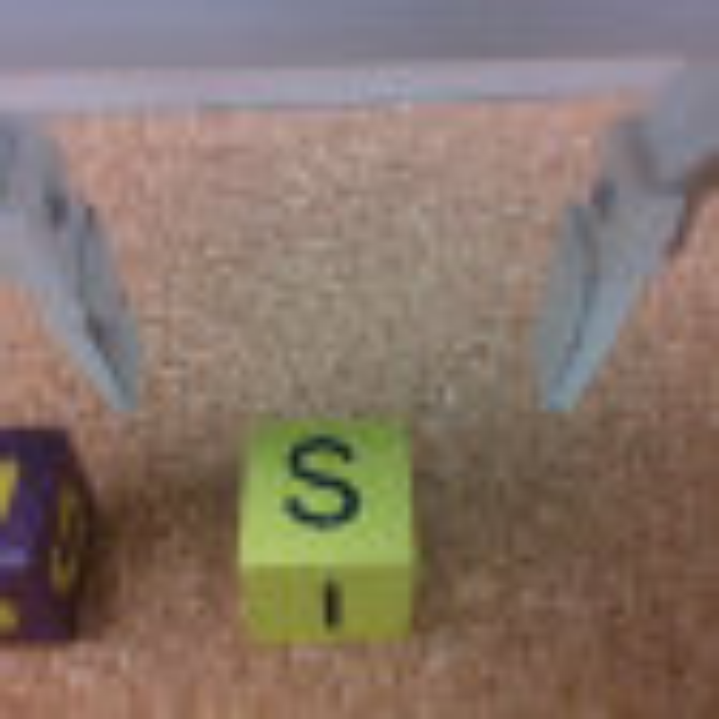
> Is it the yellow block at (329, 534) or pixel (346, 132) that's farther from the camera?
Pixel (346, 132)
> The purple block at (38, 534) — depth?
17 cm
> How far is pixel (55, 389) beyond pixel (689, 586) as seen from the camera?
3 cm
